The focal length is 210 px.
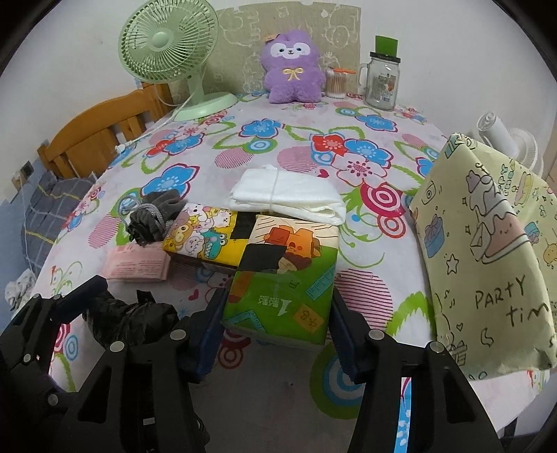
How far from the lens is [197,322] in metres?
0.08

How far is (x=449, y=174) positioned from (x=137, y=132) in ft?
2.71

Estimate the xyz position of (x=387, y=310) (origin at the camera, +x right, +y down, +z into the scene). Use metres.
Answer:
(0.079, 0.051, 0.133)

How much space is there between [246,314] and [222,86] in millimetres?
637

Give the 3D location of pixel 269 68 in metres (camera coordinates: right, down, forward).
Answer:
(-0.016, -0.387, 0.375)

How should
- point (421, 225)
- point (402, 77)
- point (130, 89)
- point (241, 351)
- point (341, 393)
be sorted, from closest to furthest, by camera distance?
point (341, 393), point (241, 351), point (421, 225), point (402, 77), point (130, 89)

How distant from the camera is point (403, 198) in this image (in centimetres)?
20.0

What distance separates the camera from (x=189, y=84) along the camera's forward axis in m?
0.39

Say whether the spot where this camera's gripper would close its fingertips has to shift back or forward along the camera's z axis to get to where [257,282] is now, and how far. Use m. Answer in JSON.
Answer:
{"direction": "back", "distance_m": 0.022}

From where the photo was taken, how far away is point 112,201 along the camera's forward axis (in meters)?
0.24

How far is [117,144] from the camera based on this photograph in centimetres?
61.0

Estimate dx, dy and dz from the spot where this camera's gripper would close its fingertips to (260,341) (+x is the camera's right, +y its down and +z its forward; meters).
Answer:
(-0.012, 0.031, 0.000)

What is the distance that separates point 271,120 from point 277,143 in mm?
98

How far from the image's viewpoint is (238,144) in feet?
0.96

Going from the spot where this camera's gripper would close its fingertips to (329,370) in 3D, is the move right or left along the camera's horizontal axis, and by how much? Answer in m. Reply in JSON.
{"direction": "right", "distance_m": 0.032}

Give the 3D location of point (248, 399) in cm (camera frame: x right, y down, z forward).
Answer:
(-1.8, 10.0, 10.5)

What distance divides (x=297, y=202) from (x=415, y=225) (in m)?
0.12

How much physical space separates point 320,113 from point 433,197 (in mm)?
313

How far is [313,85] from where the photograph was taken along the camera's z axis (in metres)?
0.38

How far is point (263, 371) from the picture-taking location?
0.384 feet

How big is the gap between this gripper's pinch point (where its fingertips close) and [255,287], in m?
0.03

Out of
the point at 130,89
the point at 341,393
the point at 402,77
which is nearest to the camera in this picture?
the point at 341,393

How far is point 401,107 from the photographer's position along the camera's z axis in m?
0.41

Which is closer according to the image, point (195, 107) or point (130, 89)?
point (195, 107)

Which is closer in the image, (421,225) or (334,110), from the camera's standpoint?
(421,225)

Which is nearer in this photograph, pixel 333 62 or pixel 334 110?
pixel 334 110

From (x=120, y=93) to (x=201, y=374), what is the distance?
2.758 feet
